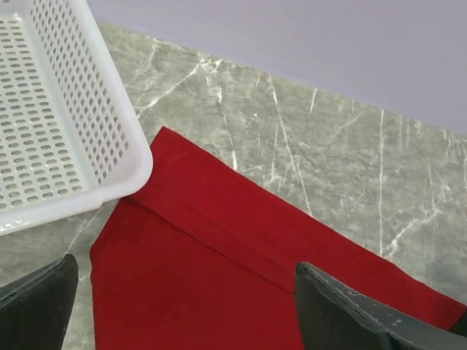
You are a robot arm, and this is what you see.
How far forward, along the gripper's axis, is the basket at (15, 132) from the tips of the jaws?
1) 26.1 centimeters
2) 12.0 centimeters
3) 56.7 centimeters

1

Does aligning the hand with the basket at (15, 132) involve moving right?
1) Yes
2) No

2

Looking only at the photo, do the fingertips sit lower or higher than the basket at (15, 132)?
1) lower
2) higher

1

